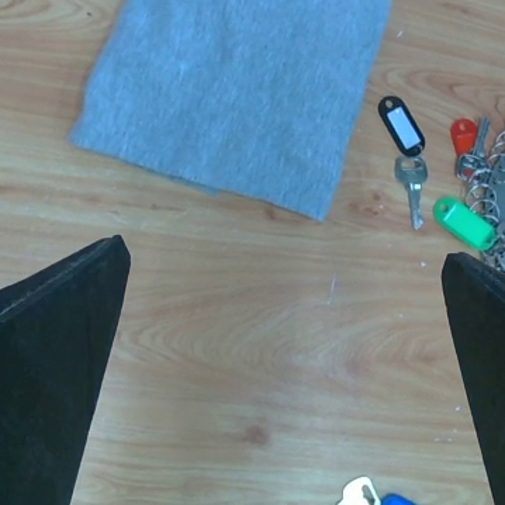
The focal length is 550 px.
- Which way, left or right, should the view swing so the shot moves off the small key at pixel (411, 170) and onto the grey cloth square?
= left
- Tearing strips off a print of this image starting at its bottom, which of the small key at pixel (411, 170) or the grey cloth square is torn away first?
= the small key
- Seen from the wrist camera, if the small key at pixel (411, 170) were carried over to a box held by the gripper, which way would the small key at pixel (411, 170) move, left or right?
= left
